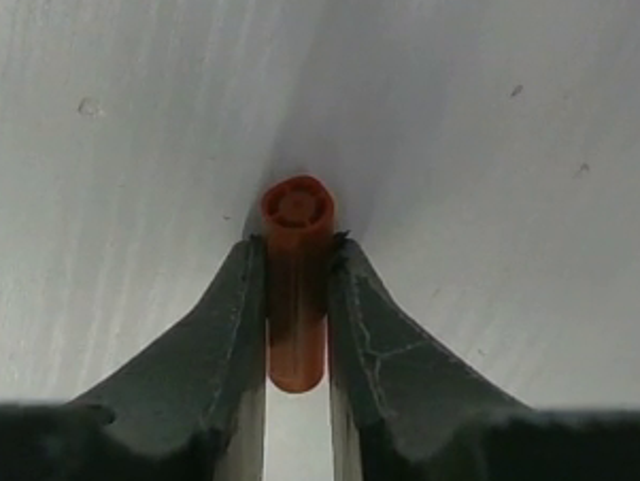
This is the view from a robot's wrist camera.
* **estimated depth of point 149,247:** 148mm
* **camera-to-point 164,392 distance:** 82mm
* **measured distance point 490,479 to point 183,171:** 108mm
* **depth of point 183,171:** 139mm
* **point 196,250 vs point 296,56 farther:** point 196,250
* **camera range to point 490,479:** 38mm
* **estimated depth of point 624,350:** 170mm
* **Euclidean point 164,392–point 149,247:** 69mm
